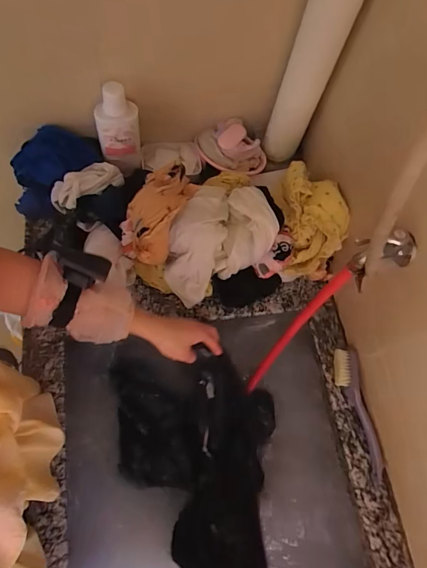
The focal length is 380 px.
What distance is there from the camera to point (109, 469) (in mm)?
743

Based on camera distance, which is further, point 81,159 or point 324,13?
point 81,159

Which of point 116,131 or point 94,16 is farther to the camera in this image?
point 116,131

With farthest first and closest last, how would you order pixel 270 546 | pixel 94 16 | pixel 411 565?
pixel 270 546, pixel 411 565, pixel 94 16

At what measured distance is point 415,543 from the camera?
2.041 feet

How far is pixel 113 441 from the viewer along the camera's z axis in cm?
76.8

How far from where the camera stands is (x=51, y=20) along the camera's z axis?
0.554 metres

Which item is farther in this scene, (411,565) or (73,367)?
(73,367)

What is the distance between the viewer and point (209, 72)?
69.4 cm

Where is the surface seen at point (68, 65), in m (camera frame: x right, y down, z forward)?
(-0.247, -0.372, 0.626)

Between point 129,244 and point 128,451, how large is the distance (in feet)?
1.397

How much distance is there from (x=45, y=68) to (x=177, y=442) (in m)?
0.730

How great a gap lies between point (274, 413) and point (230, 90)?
647mm

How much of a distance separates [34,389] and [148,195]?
0.362 metres

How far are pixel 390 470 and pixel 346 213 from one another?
1.432 feet

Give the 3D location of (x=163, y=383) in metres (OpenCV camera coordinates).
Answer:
(-0.103, 0.203, 0.767)

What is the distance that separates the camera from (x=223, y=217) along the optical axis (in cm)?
66.7

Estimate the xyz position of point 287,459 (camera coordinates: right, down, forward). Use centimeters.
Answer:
(14.5, 34.9, 76.9)

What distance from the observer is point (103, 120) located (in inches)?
26.44

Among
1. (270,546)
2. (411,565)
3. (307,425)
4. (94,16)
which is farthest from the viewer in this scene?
(307,425)

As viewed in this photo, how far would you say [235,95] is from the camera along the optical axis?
0.746 metres

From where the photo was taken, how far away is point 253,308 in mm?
746

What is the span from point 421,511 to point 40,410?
0.613 m
